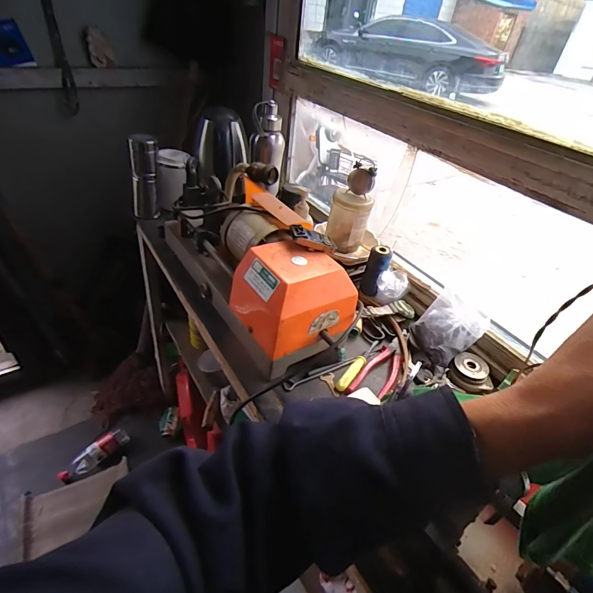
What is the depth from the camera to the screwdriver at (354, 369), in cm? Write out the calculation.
Edge pixels: (376, 340), (336, 391)
Real span across the view: about 10.9 cm
Apparent span = sqrt((376 - 336)^2 + (391 - 340)^2) = 65 px
Focal length: about 360 px
Depth = focal length * real span / apparent span = 360 * 10.9 / 65 = 60.4 cm
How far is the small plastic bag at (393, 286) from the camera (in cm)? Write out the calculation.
Edge pixels: (390, 267), (390, 303)
Real span across the view: about 7.3 cm
Apparent span = 303 - 267 = 36 px
Depth = focal length * real span / apparent span = 360 * 7.3 / 36 = 73.0 cm
